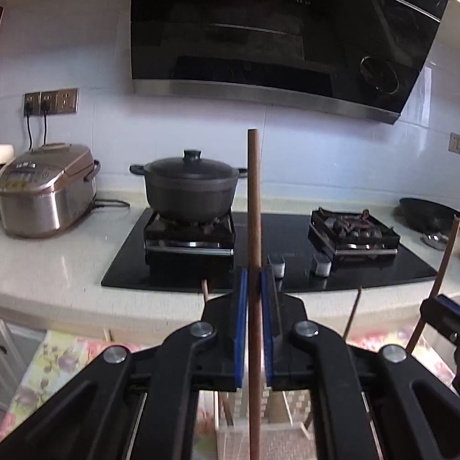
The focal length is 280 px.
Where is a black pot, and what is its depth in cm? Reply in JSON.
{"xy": [191, 188], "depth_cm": 57.9}
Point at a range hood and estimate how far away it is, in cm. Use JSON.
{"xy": [309, 7], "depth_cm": 60.1}
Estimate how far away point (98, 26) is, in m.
0.720
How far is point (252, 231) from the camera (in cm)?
14.2
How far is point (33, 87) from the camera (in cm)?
73.8
